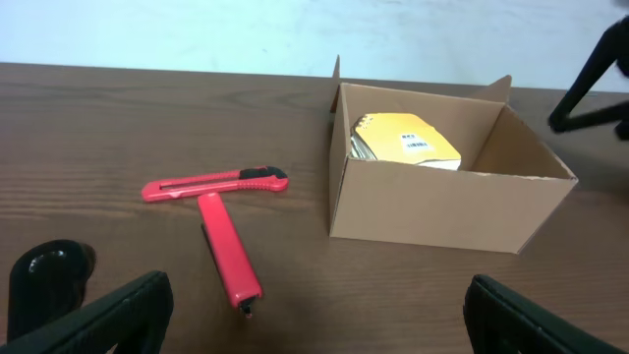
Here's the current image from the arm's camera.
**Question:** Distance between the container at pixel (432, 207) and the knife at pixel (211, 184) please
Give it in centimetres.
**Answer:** About 22 centimetres.

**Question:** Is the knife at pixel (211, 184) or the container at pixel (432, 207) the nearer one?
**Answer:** The container.

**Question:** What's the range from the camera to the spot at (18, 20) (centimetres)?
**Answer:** About 50 centimetres.

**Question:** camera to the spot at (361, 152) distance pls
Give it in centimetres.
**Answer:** About 29 centimetres.

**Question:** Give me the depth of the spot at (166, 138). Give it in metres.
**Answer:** About 0.41 metres.

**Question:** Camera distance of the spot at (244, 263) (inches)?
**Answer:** About 9 inches.

